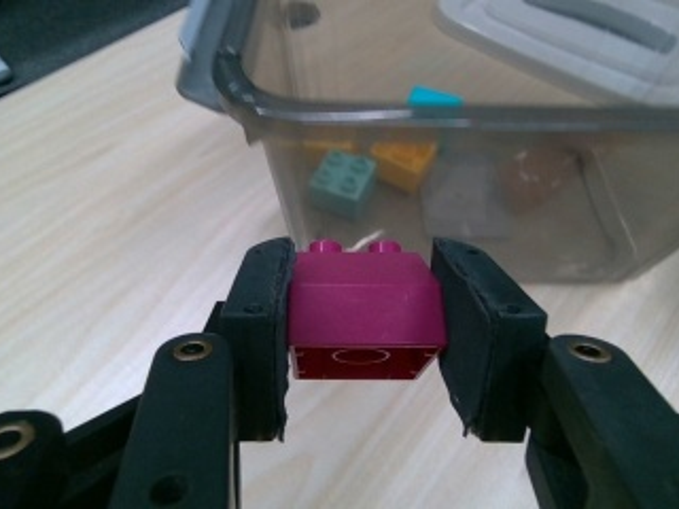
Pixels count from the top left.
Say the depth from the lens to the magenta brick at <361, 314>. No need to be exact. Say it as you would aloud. four inches
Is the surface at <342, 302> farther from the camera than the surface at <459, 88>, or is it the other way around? the surface at <459, 88>
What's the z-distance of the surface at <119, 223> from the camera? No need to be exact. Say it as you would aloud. eleven inches
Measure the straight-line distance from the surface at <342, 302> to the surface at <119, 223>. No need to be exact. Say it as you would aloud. nine inches
